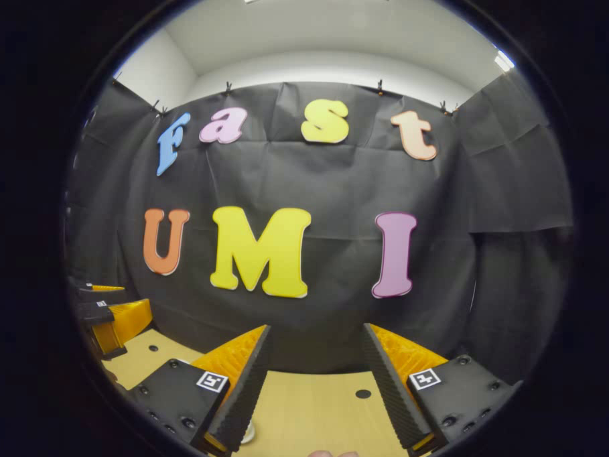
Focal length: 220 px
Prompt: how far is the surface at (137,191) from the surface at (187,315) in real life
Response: 773 mm

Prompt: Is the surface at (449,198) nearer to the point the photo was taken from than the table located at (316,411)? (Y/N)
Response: N

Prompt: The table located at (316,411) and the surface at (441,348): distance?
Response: 640 mm

